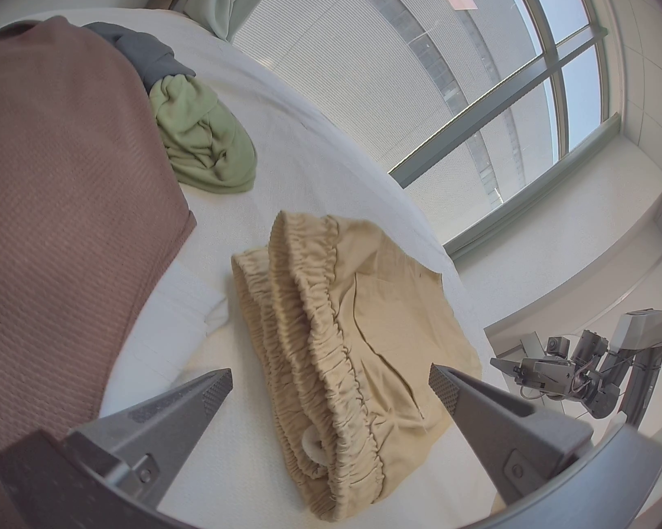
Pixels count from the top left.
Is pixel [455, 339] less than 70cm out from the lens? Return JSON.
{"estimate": true}
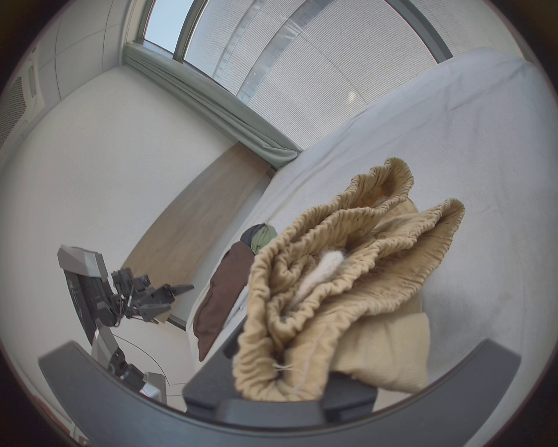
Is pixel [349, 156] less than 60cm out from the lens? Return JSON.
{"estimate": true}
